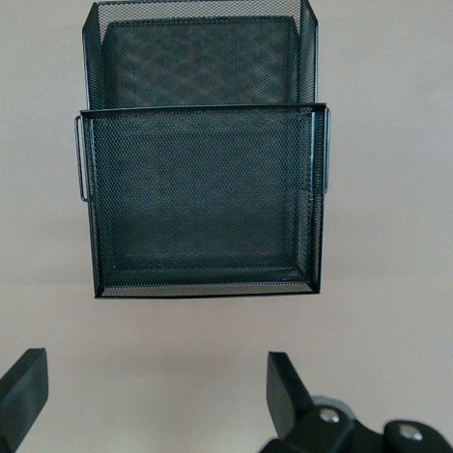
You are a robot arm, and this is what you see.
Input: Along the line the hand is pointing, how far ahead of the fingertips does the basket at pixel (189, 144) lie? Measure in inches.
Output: Approx. 15.0 inches.
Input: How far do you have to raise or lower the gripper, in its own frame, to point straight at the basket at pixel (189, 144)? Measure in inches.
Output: It's 5.0 inches up.
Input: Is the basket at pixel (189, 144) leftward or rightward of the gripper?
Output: That's right.
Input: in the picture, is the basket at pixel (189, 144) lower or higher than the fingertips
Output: The basket at pixel (189, 144) is higher in the picture.
